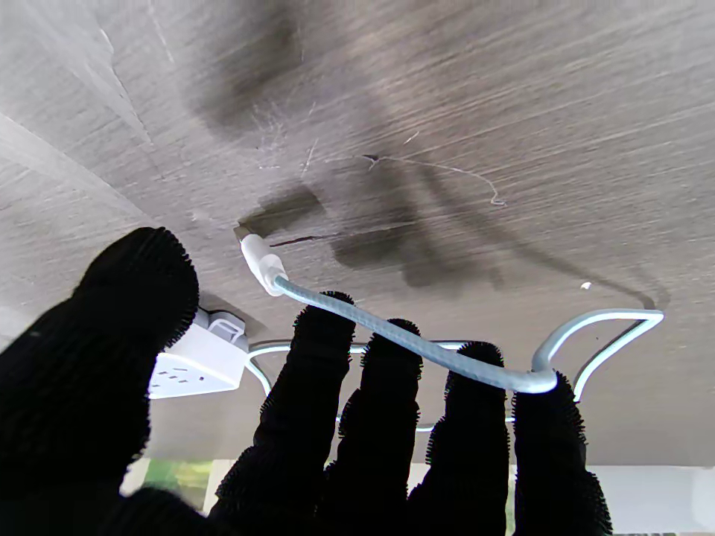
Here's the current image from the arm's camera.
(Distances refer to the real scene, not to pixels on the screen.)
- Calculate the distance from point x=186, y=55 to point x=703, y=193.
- roughly 14.0 centimetres
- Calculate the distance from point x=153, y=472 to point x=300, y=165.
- roughly 81.1 centimetres
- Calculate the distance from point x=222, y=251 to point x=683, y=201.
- roughly 15.4 centimetres
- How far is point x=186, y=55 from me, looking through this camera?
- roughly 9.4 centimetres
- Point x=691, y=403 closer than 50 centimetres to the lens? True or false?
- true
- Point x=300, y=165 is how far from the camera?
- roughly 12.0 centimetres
